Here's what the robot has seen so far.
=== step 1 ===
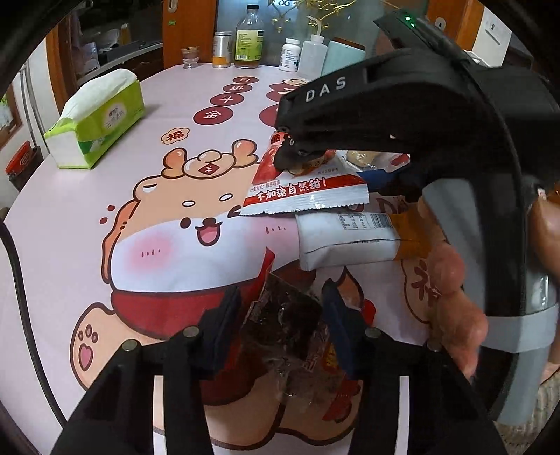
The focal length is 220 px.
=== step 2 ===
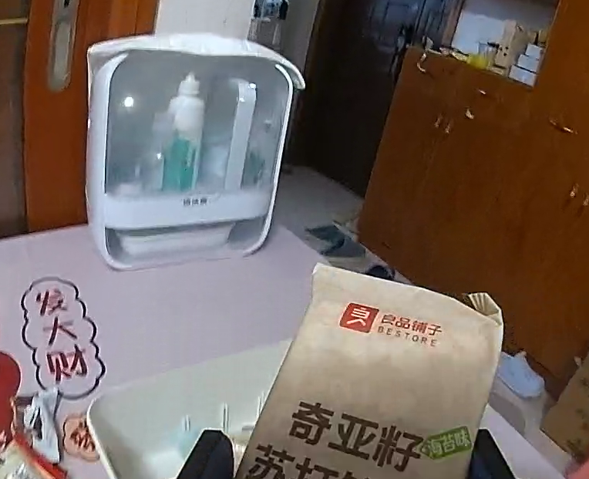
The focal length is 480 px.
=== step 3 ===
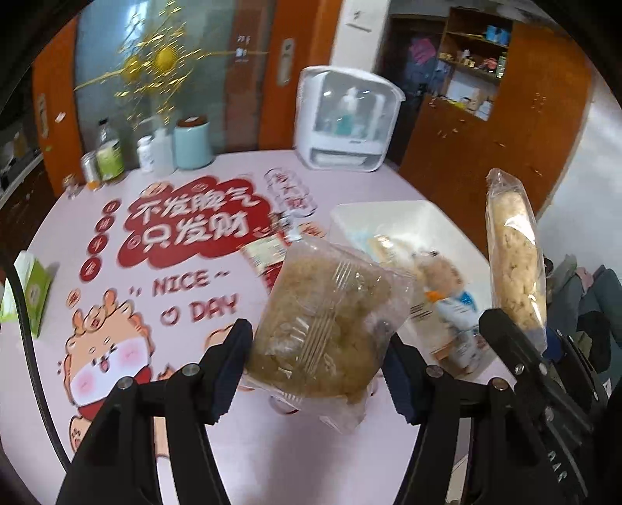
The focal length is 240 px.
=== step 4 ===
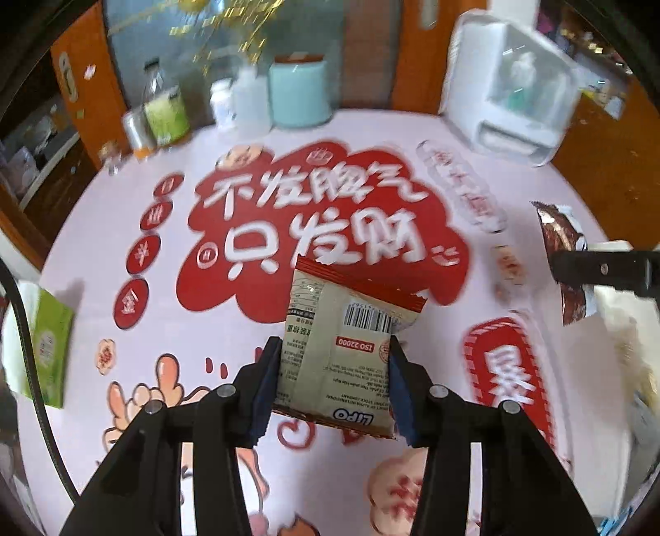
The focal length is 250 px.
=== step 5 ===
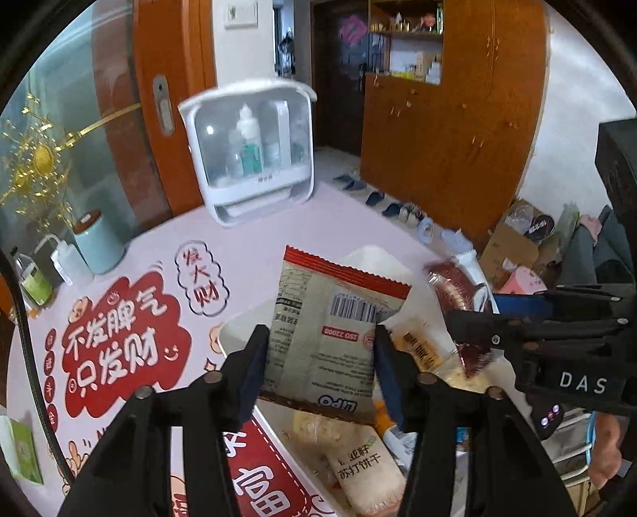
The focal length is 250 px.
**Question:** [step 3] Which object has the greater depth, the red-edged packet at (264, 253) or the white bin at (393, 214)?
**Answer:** white bin

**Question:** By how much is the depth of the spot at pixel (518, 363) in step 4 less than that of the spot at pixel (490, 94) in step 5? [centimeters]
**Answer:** 70.9

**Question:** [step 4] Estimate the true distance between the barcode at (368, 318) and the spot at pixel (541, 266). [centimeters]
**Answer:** 30.4

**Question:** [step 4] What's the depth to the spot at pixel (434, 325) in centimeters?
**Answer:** 21.2

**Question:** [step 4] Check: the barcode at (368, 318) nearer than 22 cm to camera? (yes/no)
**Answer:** Yes

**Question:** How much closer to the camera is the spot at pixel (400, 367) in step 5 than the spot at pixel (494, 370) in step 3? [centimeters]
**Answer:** 21.9

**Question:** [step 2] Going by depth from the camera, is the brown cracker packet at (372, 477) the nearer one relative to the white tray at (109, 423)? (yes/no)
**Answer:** Yes

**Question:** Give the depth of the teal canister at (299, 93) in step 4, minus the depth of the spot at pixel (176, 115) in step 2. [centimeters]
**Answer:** -25.6

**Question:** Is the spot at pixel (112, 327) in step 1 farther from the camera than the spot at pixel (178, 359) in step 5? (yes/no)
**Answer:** No

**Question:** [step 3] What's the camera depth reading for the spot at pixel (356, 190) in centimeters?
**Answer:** 60.0

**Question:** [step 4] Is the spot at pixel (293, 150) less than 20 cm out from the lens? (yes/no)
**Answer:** No

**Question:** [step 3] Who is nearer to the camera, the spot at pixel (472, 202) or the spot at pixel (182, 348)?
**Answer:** spot at pixel (182, 348)

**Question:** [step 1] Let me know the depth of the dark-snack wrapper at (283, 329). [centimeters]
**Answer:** 10.7

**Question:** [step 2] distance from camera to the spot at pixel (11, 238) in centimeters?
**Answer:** 69.1

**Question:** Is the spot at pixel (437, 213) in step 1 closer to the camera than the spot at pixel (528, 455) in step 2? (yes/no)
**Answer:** Yes

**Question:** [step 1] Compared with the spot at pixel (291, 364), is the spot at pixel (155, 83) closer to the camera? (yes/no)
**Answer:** No

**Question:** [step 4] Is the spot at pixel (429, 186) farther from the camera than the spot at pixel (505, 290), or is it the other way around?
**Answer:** spot at pixel (429, 186)

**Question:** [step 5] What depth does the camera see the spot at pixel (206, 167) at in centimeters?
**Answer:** 40.9

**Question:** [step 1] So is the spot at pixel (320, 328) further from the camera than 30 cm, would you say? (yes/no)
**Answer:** No

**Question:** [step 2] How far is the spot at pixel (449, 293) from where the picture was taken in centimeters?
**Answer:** 206.1

